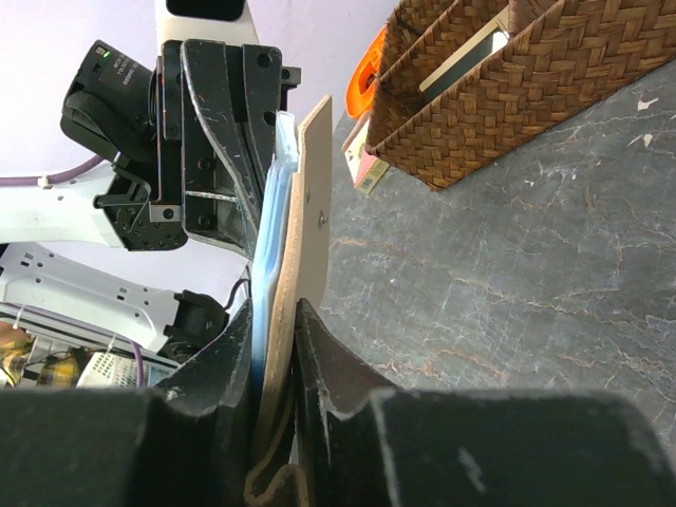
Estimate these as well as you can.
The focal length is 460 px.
<question>What's the depth to the wicker basket at (596, 42)?
A: 49.5 cm B: 6.8 cm C: 13.1 cm D: 25.5 cm</question>
<answer>D</answer>
<question>Which way should the end effector shift to line up with the wicker basket at (596, 42), left or right?
A: left B: right</question>
<answer>B</answer>
